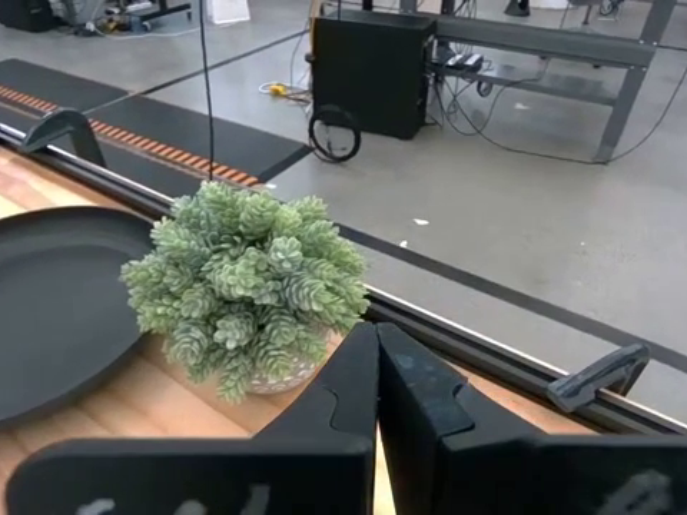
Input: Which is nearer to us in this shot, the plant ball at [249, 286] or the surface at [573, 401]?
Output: the plant ball at [249, 286]
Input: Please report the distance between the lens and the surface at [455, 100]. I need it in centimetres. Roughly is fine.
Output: about 280 cm
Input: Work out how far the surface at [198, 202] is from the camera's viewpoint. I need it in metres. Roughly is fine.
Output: about 0.30 m
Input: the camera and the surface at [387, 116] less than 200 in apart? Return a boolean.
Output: true
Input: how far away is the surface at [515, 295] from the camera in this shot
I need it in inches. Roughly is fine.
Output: about 62 in
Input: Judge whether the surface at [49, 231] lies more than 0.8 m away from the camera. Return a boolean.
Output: false
